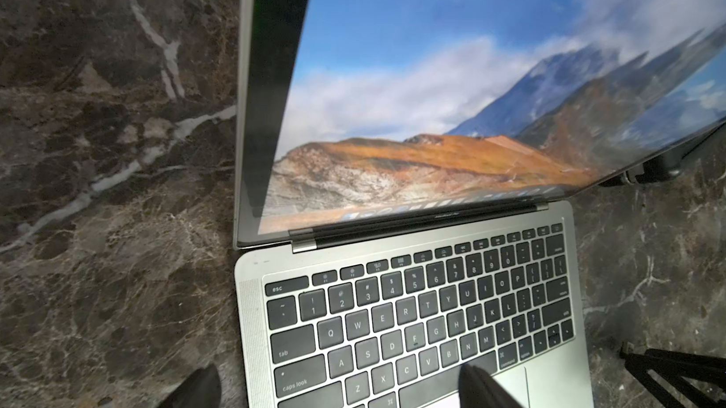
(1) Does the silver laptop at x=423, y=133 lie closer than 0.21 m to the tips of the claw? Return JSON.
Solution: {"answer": true}
